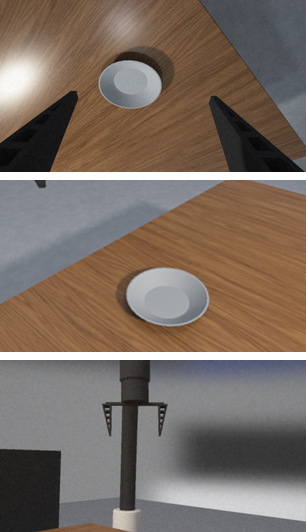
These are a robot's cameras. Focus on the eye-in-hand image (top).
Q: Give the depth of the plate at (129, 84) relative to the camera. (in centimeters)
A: 42.6 centimetres.
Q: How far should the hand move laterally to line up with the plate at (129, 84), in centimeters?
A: 4.1 centimetres left.
